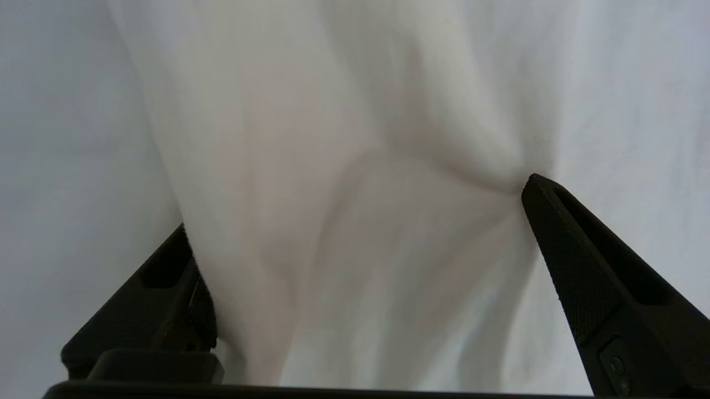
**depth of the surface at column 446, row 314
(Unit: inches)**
Approximately 4.1 inches.

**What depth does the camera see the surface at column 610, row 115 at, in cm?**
Approximately 11.1 centimetres.

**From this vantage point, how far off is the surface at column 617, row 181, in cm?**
Approximately 11.3 centimetres.

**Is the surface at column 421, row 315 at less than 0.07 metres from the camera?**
No.

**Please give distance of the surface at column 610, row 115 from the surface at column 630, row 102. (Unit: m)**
Approximately 0.007 metres.

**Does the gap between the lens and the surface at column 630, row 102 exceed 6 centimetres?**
Yes.

